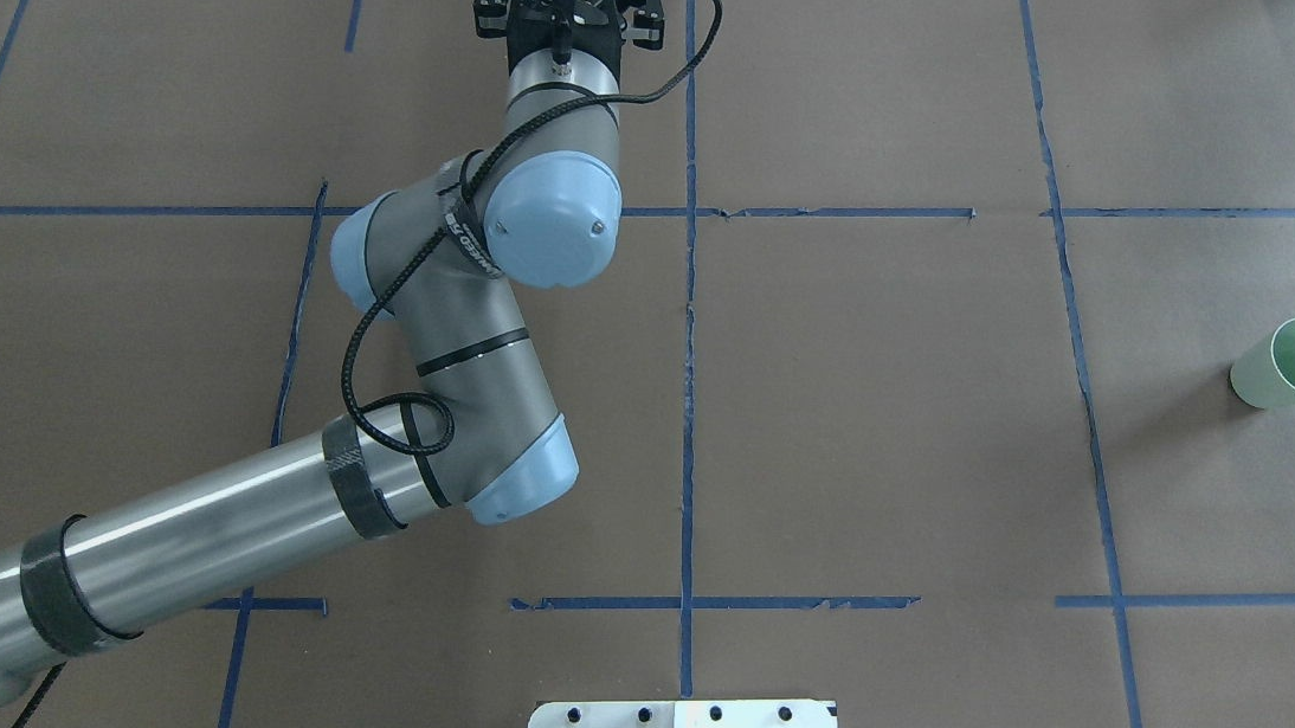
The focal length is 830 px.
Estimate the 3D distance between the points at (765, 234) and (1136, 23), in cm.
52.9
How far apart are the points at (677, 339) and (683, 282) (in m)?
0.062
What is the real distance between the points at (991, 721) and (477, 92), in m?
0.824
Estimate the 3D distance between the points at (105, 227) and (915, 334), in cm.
87.0
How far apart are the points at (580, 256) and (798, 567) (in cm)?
42.1
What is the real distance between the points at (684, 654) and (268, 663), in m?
0.369
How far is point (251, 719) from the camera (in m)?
0.716
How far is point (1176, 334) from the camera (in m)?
0.853
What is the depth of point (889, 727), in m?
0.720
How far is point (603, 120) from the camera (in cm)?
51.8
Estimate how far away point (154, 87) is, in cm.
94.2
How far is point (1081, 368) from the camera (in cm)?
83.6
